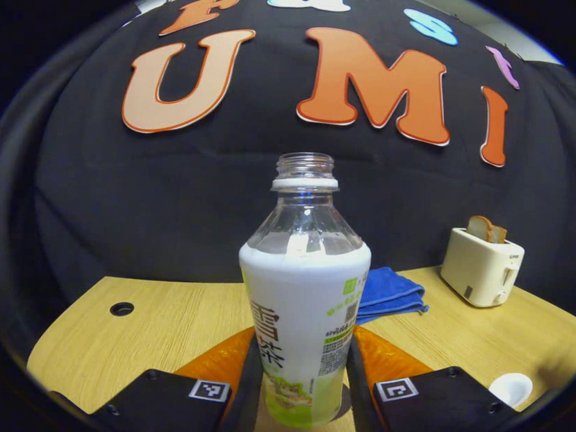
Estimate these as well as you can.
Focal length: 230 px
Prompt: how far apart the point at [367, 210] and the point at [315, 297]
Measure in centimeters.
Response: It comes to 40.5 cm.

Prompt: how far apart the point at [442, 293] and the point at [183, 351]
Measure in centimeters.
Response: It comes to 52.0 cm.

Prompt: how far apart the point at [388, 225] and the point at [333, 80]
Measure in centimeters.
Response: It comes to 37.2 cm.

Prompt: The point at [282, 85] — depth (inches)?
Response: 14.6 in from the camera.

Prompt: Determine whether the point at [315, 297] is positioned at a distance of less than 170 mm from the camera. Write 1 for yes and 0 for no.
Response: 1

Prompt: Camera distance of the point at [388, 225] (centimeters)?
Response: Depth: 45.7 cm.

